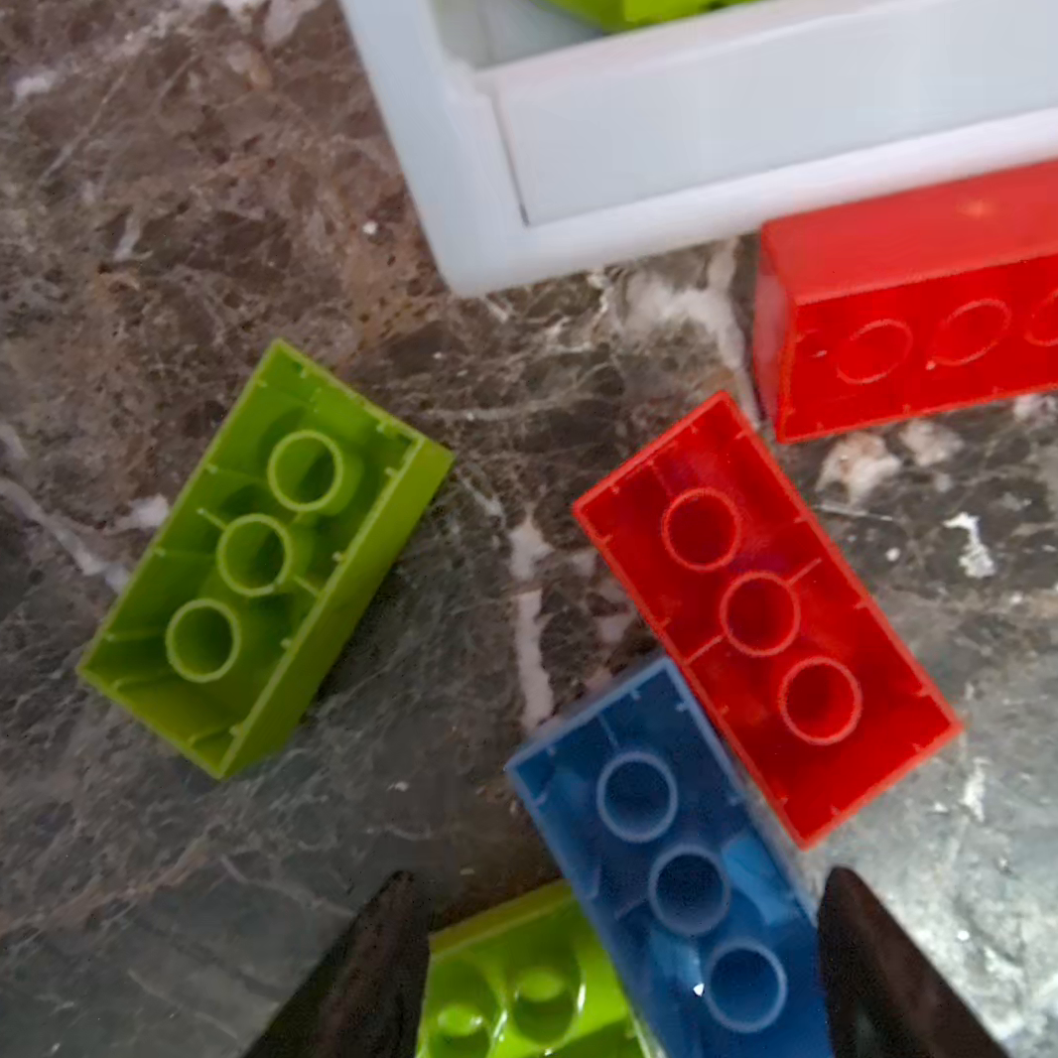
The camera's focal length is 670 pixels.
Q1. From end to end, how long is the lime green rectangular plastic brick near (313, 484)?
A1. ~2.5 inches.

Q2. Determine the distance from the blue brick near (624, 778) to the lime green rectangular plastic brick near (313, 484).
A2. ~2.9 inches.

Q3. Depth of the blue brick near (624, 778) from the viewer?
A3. ~4.4 inches.

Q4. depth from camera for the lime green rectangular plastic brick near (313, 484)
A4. ~4.8 inches.

